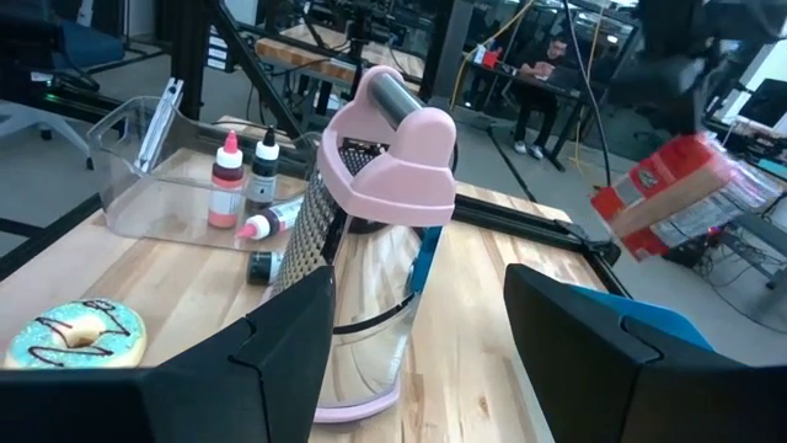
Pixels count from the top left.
Operator: Is this statement false or true: the white label located at (225,201) is not to the right of the donut located at (86,334)?
A: false B: true
Robot: A
Operator: To swap the donut located at (86,334) and the white label located at (225,201), which way should someone at the camera slide the white label located at (225,201), left or right?
A: right B: left
Robot: B
